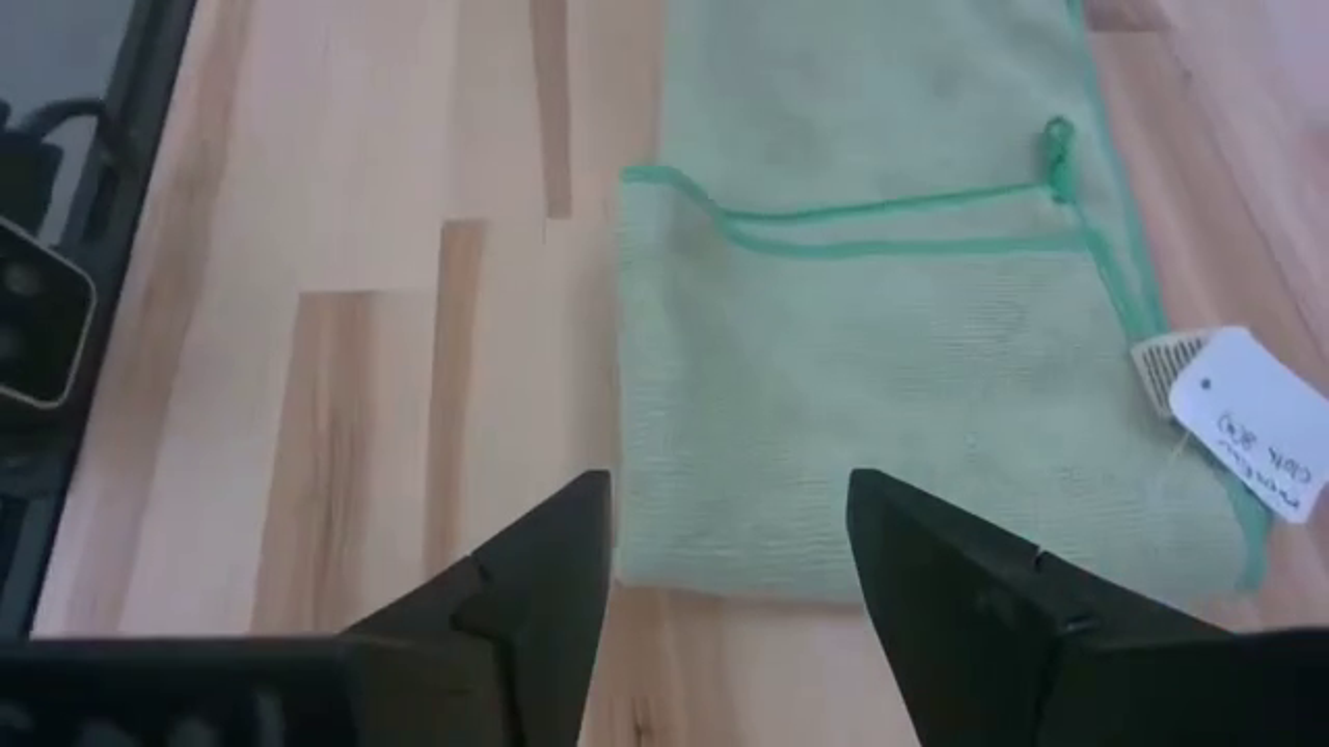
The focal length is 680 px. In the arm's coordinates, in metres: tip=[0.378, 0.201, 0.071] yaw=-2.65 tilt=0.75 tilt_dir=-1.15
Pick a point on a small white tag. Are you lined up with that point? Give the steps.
Small white tag: at (1253, 411)
Where the gripper would land if lowered straight down: (684, 560)
Offset right in the picture ≈ 0.158 m
Offset up in the picture ≈ 0.038 m
Picture right, in the arm's axes = (cos(yaw), sin(yaw)) = (cos(-2.65), sin(-2.65)) = (-0.882, -0.472)
Picture up, in the arm's axes = (-sin(yaw), cos(yaw)) = (0.472, -0.882)
Move = offset right × picture right + offset up × picture up = 0.158 × (-0.882, -0.472) + 0.038 × (0.472, -0.882) = (-0.121, -0.108) m
Target = tip + move = (0.378, 0.201) + (-0.121, -0.108) = (0.257, 0.093) m
Distance to move = √((-0.121)² + (-0.108)²) = 0.162 m
Lined up (within 0.02 m)? 0.162 ≥ 0.02, so no
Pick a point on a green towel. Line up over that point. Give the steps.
Green towel: at (887, 293)
Where the gripper would land if lowered straight down: (684, 560)
Offset right in the picture ≈ 0.070 m
Offset up in the picture ≈ 0.088 m
Picture right, in the arm's axes = (cos(yaw), sin(yaw)) = (cos(-2.65), sin(-2.65)) = (-0.882, -0.472)
Picture up, in the arm's axes = (-sin(yaw), cos(yaw)) = (0.472, -0.882)
Move = offset right × picture right + offset up × picture up = 0.070 × (-0.882, -0.472) + 0.088 × (0.472, -0.882) = (-0.020, -0.111) m
Target = tip + move = (0.378, 0.201) + (-0.020, -0.111) = (0.358, 0.090) m
Distance to move = √((-0.020)² + (-0.111)²) = 0.113 m
Lined up before moving (within 0.02 m)? 0.113 ≥ 0.02, so no
